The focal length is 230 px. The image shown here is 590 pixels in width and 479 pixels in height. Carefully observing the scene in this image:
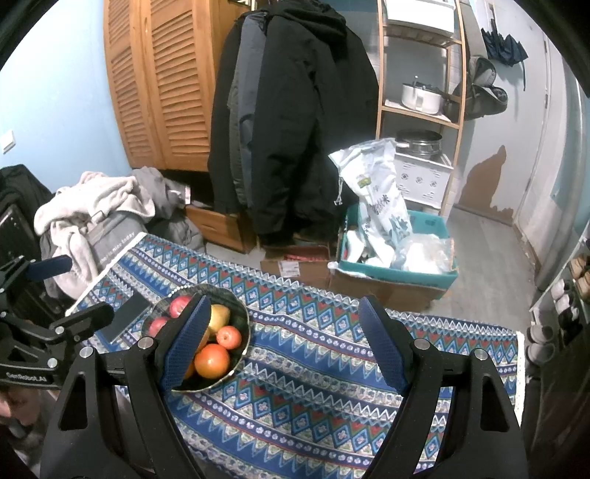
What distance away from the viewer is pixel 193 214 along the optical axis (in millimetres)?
1050

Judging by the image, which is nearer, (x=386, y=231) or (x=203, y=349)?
(x=203, y=349)

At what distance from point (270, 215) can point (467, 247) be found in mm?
1179

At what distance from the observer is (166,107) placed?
709 mm

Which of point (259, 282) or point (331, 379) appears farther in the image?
point (259, 282)

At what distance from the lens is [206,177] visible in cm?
106.7

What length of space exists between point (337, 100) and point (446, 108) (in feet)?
1.595

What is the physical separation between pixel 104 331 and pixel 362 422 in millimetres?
587

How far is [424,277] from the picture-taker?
50.9 centimetres

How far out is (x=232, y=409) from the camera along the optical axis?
28.0 cm

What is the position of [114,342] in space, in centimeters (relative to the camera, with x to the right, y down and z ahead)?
(-39.4, 24.0, 37.3)

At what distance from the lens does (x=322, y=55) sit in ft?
1.523

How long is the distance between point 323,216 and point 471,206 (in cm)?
137.9

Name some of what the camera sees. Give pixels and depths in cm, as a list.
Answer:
- dark flat phone-like slab [124, 321]: 42.2 cm
- bowl [242, 354]: 33.4 cm

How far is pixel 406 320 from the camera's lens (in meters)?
0.381

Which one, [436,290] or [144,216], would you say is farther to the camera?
[144,216]

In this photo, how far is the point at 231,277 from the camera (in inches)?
20.29

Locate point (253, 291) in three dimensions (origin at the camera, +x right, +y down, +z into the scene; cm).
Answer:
(-6.9, 11.7, 48.7)
